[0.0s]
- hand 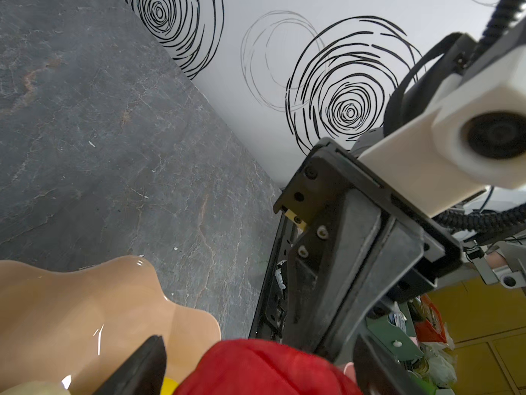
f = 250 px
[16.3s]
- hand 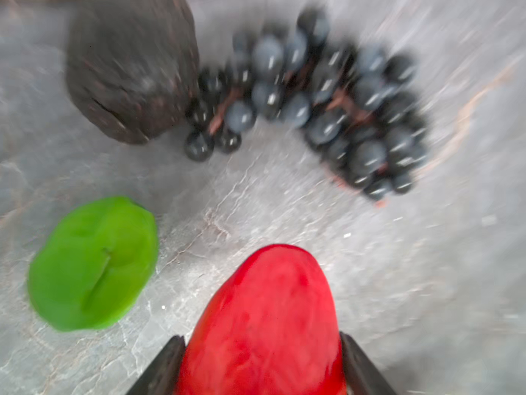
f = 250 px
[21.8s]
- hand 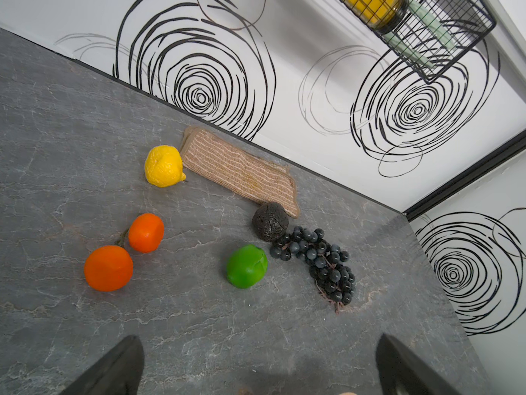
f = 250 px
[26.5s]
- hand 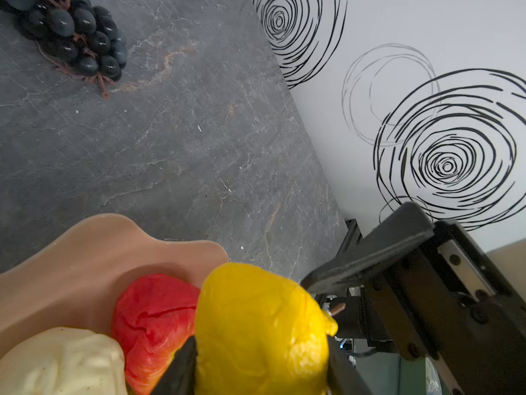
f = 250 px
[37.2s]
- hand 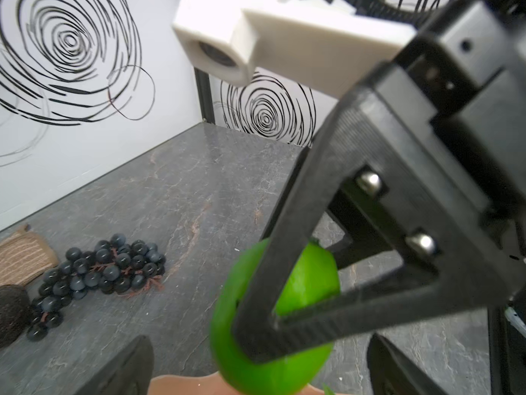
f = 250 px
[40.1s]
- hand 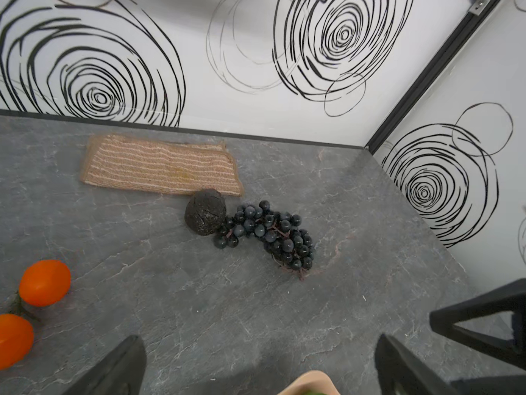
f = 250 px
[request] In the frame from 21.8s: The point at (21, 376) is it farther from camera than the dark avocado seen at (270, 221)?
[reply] no
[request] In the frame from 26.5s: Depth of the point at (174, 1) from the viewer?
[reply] The camera is 15.2 inches from the point at (174, 1).
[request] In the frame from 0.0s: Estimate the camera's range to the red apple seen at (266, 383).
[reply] Maybe 2.8 inches.
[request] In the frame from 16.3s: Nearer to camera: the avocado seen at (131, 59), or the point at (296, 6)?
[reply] The avocado seen at (131, 59) sits closer.
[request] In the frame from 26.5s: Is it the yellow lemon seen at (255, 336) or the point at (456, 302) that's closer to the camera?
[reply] The yellow lemon seen at (255, 336) is nearer the lens.
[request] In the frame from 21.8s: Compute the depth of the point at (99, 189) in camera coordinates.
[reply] That's 12.7 inches.
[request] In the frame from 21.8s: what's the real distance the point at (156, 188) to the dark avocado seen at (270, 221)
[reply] Somewhere around 6.9 inches.
